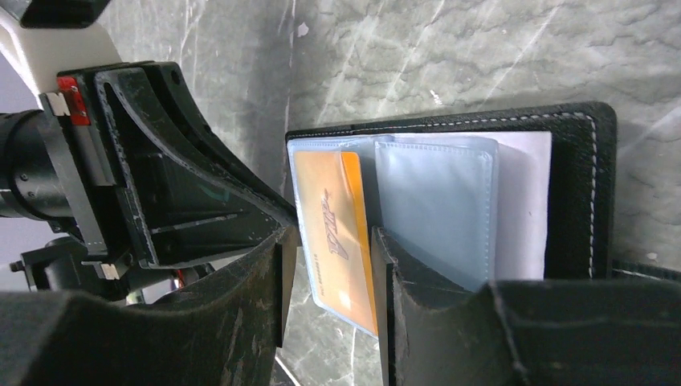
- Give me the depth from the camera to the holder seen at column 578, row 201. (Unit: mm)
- 95 millimetres
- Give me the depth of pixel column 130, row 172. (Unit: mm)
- 162 millimetres
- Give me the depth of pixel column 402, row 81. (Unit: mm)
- 140 millimetres
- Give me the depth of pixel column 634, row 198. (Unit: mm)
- 93 millimetres
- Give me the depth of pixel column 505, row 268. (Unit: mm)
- 107 millimetres
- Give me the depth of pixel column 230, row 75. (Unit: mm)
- 245 millimetres
